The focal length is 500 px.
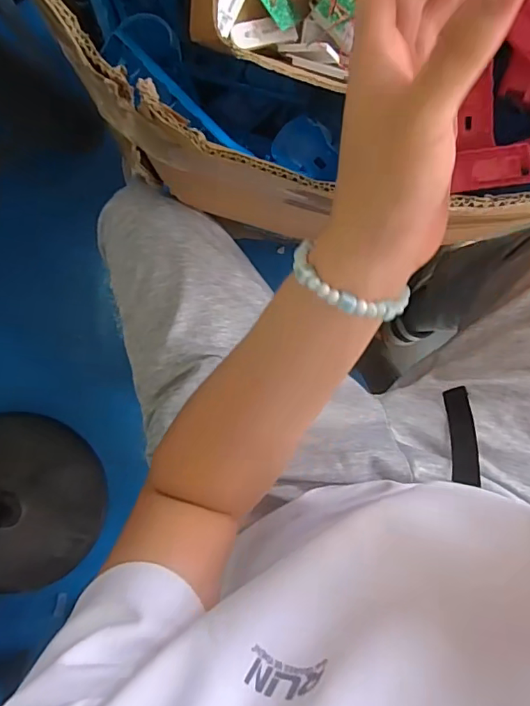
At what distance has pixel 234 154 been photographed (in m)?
0.29

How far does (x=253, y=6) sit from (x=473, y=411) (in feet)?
1.38

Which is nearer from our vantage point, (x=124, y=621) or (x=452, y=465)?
(x=124, y=621)

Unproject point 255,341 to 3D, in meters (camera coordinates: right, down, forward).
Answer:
(-0.004, -0.008, 0.289)

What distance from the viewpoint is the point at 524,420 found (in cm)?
48.5

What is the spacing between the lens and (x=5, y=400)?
1132 mm

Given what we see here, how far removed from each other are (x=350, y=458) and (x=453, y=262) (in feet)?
1.71

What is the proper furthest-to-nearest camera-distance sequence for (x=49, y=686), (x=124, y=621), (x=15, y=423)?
(x=15, y=423), (x=124, y=621), (x=49, y=686)

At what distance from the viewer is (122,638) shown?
0.831 feet

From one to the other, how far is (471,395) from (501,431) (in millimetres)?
44

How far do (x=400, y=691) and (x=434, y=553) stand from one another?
96 millimetres

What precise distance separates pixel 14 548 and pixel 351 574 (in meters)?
1.07

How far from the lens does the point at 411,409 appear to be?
0.50 m

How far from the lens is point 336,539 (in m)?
0.32

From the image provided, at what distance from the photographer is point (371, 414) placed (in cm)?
49.9

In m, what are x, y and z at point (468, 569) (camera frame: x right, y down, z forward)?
(0.124, 0.129, 0.311)

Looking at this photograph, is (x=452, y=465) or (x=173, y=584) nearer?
(x=173, y=584)

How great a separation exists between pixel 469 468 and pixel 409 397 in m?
0.10

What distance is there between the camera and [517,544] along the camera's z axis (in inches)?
12.32

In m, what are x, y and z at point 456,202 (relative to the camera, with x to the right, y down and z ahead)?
(0.117, -0.092, 0.288)

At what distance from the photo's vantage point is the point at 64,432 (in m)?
1.18

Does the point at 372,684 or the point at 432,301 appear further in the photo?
the point at 432,301

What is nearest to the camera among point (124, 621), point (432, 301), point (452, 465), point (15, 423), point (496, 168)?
point (124, 621)
